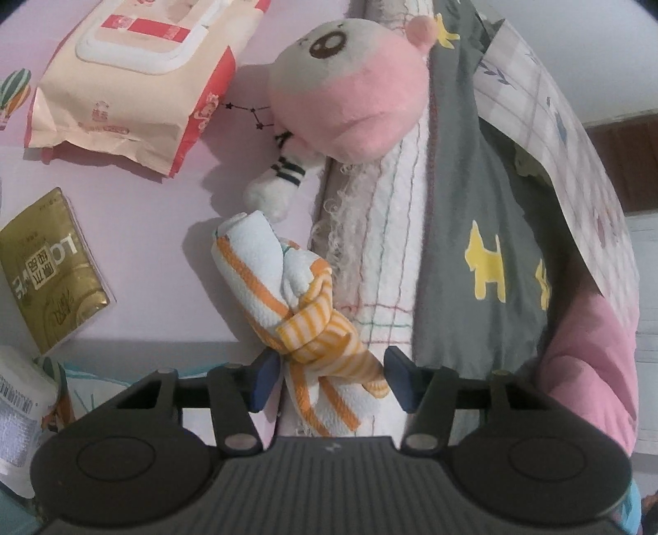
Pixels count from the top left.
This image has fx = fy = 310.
The z-distance from the camera to the point at (573, 252) is 355 mm.
In this image, the depth of the point at (376, 86) is roughly 114 mm.
In camera coordinates, the point at (491, 50) has a depth of 277 mm.
Measured from the camera, the point at (446, 136) is 205 mm away.
The distance separating the point at (467, 240) and the point at (573, 252) is roughly 274 mm.
Looking at the point at (542, 363) and the point at (467, 240), the camera sits closer to the point at (467, 240).
The distance between the lens and the point at (552, 89) is 330 mm.
